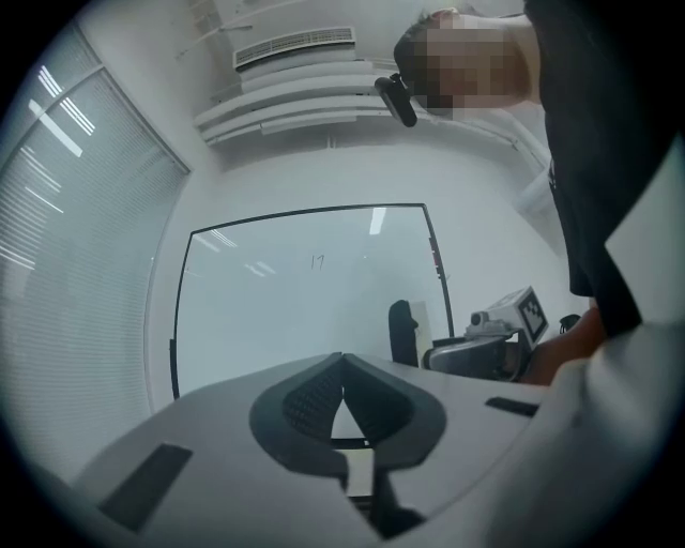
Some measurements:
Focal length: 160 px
The surface at (339,167) and the surface at (223,319): which of them is farther from the lens?
the surface at (339,167)
Can you tell how far the whiteboard at (301,311) is from the camera?
approx. 0.561 m
From where this photo was taken, how far away is the surface at (360,130)?
approx. 1.291 m
Taking the surface at (485,278) as the closer one, how much farther is the surface at (346,143)?
approx. 0.391 m
I want to know how far the surface at (203,283) is from the camera.
approx. 0.617 m
depth from camera for the surface at (410,381)
approx. 0.064 m
